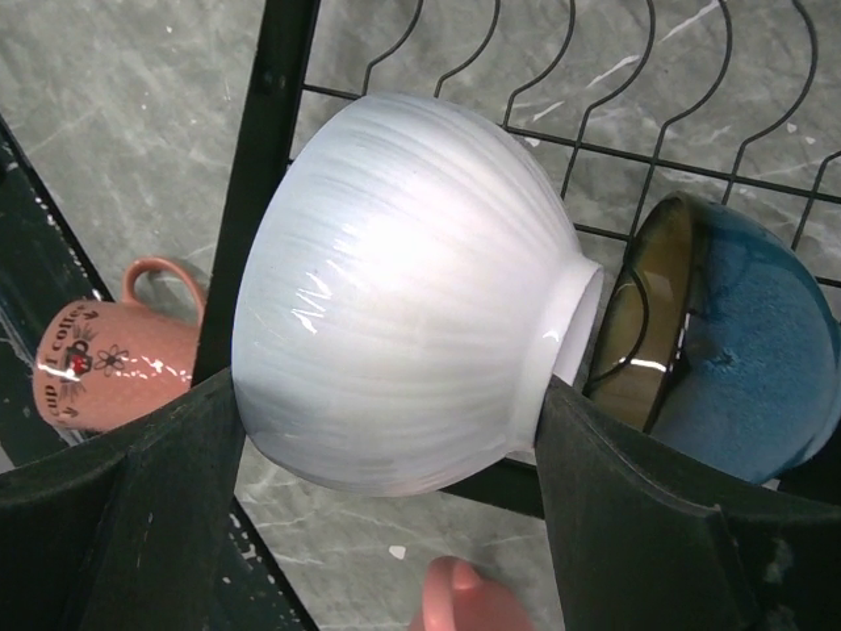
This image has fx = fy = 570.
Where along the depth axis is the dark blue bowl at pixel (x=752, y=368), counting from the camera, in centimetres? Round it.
17 cm from the camera.
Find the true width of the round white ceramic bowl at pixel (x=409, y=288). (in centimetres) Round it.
My estimate is 8 cm.
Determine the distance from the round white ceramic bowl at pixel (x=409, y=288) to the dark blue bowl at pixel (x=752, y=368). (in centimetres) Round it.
I'd say 11 cm.
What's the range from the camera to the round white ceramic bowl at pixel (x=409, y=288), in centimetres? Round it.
12 cm from the camera.
